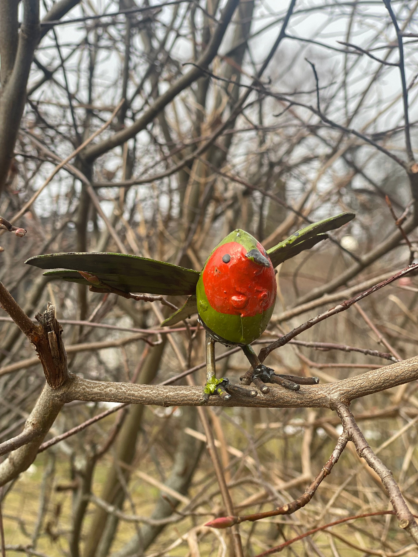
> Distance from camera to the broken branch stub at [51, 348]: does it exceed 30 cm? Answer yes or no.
Yes
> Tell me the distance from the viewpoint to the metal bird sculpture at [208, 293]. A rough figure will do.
36 cm
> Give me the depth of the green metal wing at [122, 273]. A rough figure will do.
36 cm
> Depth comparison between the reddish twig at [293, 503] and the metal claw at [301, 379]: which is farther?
The metal claw
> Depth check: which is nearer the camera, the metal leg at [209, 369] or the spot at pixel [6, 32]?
The metal leg at [209, 369]
